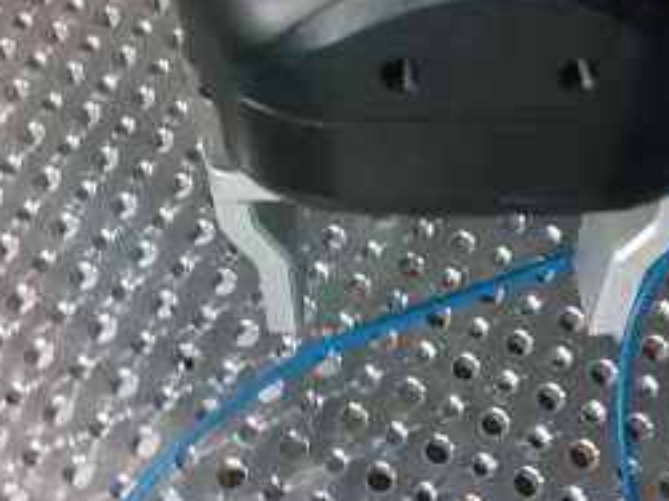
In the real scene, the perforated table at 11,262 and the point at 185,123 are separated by 8 centimetres, point to point.
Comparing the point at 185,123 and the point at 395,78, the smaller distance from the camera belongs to the point at 395,78.
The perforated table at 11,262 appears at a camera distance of 27 centimetres.
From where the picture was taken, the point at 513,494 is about 24 centimetres away.
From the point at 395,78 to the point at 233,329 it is 19 centimetres.
